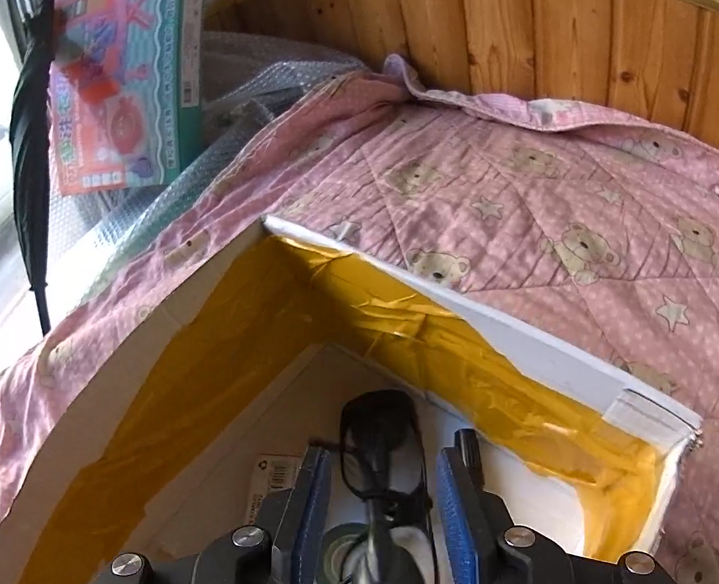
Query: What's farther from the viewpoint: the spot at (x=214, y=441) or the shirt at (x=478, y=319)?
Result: Shirt not found.
